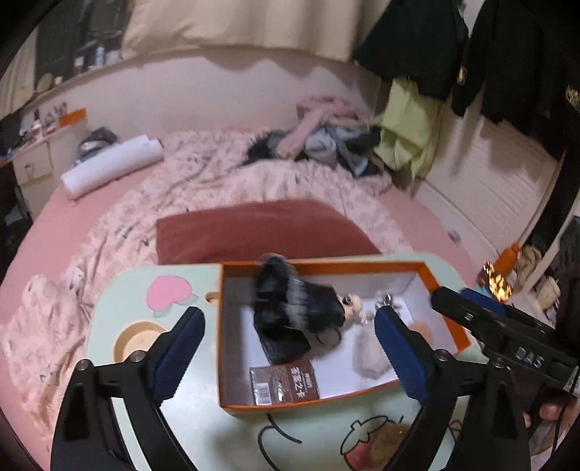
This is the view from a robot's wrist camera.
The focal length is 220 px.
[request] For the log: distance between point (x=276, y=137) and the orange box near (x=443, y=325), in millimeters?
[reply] ~975 mm.
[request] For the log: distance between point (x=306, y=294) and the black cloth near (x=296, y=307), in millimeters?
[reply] ~12 mm.
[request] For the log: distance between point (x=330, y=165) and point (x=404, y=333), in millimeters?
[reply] ~877 mm.
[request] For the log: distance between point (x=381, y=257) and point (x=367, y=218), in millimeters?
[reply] ~283 mm.
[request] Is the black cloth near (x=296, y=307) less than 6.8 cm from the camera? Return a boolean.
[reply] False
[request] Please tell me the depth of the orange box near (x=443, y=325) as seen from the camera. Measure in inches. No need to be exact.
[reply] ~8 in.
